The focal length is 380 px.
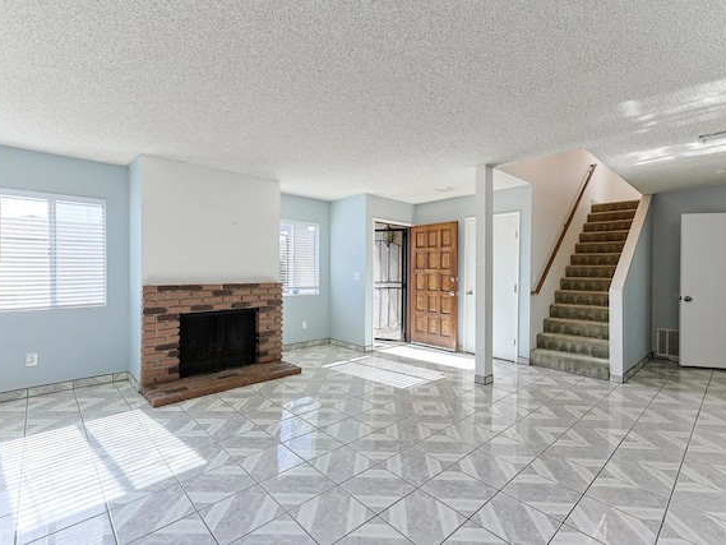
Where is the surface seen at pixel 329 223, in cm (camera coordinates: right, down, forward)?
(-56, -84, 650)

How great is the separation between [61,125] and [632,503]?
16.0 ft

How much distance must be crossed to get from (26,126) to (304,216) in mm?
3481

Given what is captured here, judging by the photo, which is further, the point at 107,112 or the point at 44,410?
the point at 44,410

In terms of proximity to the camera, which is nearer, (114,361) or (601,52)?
(601,52)

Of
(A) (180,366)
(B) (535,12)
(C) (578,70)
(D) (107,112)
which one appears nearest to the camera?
(B) (535,12)

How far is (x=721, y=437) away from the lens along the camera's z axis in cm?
286

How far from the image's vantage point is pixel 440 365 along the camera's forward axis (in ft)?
16.8

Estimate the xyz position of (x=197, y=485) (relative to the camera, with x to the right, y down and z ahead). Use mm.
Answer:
(-994, 1281, 2283)

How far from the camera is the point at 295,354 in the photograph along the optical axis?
5.74 meters

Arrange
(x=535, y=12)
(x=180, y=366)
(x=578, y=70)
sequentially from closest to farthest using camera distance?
1. (x=535, y=12)
2. (x=578, y=70)
3. (x=180, y=366)

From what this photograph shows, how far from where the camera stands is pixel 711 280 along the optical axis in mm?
4797

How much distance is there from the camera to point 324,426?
10.2 feet

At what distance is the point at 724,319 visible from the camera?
4736 millimetres

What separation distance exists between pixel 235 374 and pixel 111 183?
8.48ft

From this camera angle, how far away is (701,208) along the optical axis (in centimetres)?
518

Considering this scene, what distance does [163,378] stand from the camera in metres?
4.07

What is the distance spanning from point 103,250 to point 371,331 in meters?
3.70

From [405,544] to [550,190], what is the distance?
5.26m

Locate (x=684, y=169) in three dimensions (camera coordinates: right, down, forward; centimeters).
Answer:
(375, -120, 428)

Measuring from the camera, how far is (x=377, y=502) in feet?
6.88

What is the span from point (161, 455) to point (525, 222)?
4852 mm

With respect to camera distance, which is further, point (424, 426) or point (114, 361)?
point (114, 361)
